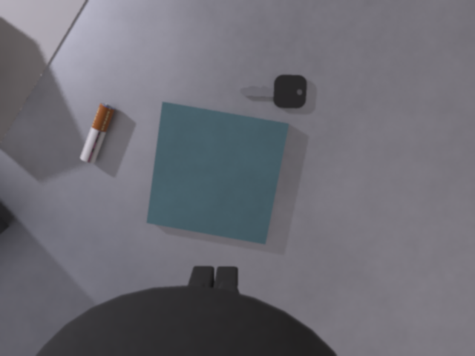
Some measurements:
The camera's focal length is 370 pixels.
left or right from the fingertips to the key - right
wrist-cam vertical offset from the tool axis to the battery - 5.1 cm up
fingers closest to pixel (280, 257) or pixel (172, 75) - pixel (280, 257)
